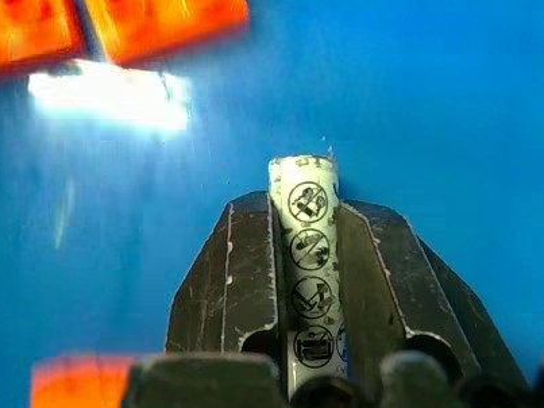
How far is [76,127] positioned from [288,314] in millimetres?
57

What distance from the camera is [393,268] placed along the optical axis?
0.075 meters

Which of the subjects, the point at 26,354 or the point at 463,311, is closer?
the point at 463,311

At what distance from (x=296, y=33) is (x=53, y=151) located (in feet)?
0.184

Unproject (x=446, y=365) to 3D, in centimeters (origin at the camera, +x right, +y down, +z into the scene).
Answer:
(2.1, 1.9, 6.4)

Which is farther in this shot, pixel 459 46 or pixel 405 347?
pixel 459 46

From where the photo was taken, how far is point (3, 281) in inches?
4.09

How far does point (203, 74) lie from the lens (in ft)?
0.361

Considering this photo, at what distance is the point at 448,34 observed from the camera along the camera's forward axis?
0.376ft

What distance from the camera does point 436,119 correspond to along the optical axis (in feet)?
0.364

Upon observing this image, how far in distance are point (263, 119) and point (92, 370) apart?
2.27 inches

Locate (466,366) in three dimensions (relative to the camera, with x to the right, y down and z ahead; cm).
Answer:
(2.3, 1.9, 6.3)

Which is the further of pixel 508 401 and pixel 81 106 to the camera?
pixel 81 106

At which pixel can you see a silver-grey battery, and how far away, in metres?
[307,247], 0.105 metres

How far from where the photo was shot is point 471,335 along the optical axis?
66 millimetres

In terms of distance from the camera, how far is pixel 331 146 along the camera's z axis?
0.108 metres

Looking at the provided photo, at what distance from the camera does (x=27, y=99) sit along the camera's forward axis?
108 millimetres

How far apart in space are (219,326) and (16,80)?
0.075 metres
